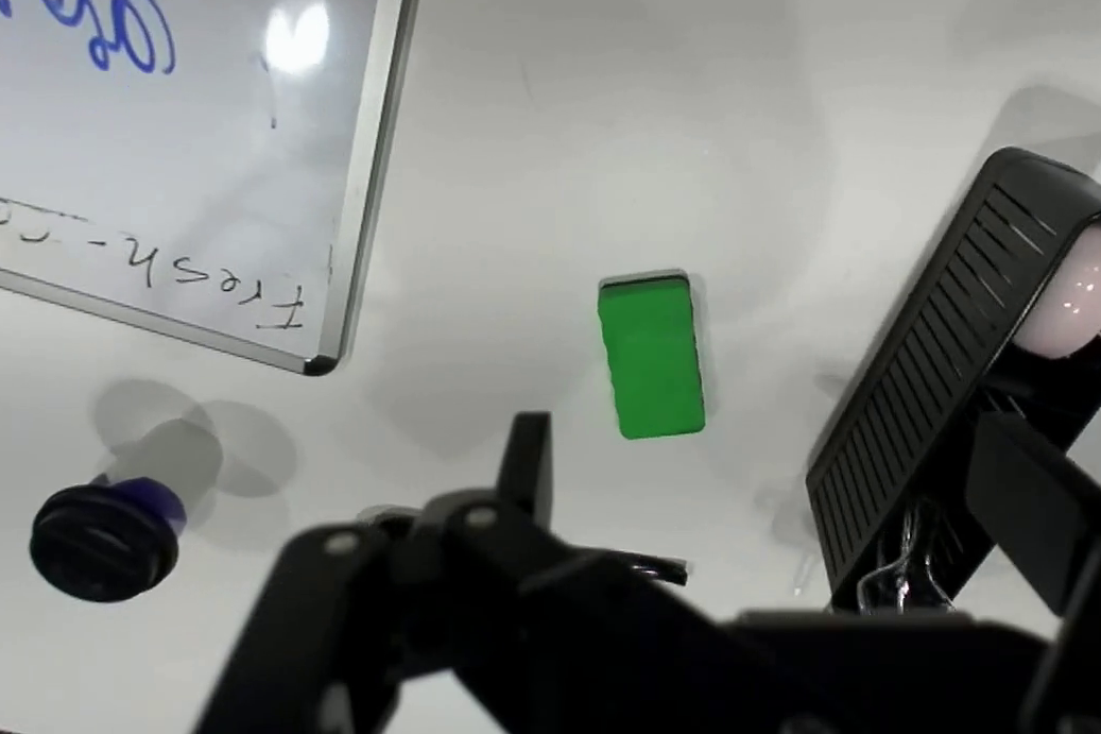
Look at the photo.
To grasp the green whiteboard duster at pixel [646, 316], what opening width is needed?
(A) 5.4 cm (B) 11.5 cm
(A) 5.4 cm

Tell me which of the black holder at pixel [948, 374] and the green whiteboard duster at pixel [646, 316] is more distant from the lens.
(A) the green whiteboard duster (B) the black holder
(A) the green whiteboard duster

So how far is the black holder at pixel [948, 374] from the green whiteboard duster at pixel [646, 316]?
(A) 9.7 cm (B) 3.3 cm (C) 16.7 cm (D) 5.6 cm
(C) 16.7 cm

